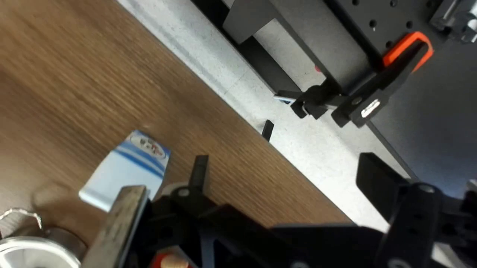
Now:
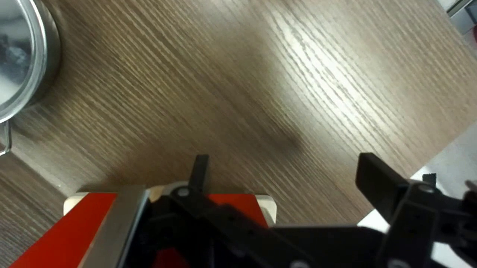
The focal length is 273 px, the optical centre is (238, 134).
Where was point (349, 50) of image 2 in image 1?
hidden
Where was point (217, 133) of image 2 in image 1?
out of view
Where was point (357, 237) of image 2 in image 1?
on the gripper
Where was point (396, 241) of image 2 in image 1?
on the gripper
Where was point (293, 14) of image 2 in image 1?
hidden
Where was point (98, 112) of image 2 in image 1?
out of view
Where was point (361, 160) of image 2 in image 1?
on the gripper
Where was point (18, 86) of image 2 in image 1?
out of view
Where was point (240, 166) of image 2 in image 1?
out of view
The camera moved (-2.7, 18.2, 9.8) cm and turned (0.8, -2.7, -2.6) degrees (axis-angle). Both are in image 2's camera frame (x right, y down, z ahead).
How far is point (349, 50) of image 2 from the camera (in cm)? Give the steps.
In image 1: hidden, so can't triangulate
Depth by eye ~ 19.8 cm
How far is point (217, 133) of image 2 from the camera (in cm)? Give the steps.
In image 1: out of view, so can't triangulate
Depth by eye ~ 20.1 cm
